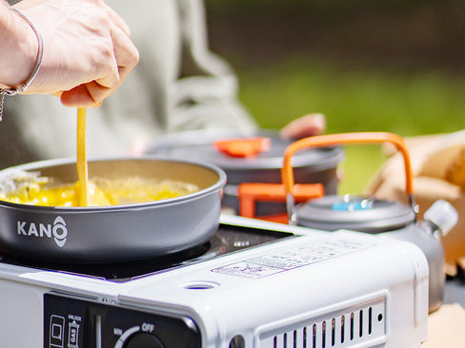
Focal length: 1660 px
range to the metal kettle at 375,208 = 1.46 m
larger item between the kettle lid at 353,214 and the metal kettle at 375,208 = the metal kettle
est. distance the kettle lid at 353,214 to the camping pot at 80,223 = 0.28 m
